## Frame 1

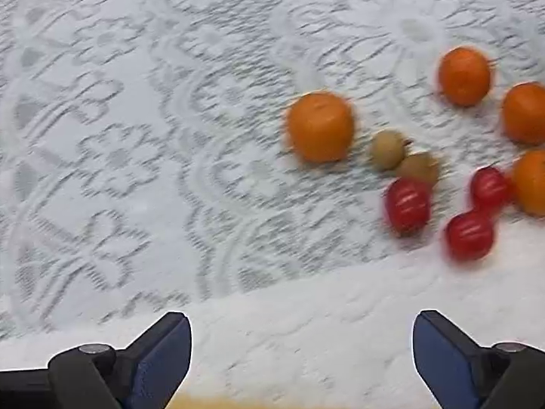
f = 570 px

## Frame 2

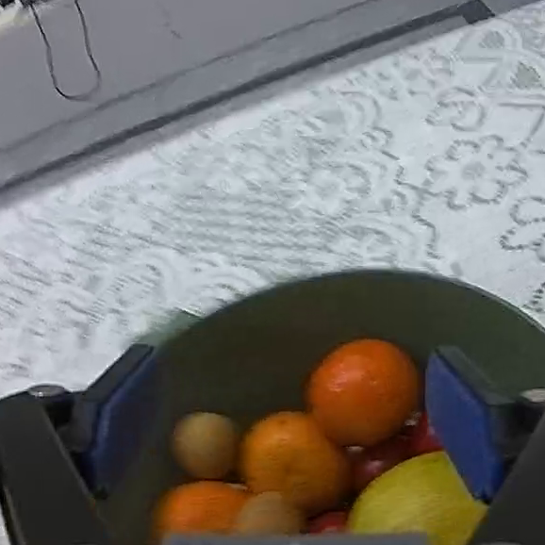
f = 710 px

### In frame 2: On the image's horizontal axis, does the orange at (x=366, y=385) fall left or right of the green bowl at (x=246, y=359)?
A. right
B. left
A. right

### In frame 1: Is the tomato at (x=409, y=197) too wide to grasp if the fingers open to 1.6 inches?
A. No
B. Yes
A. No

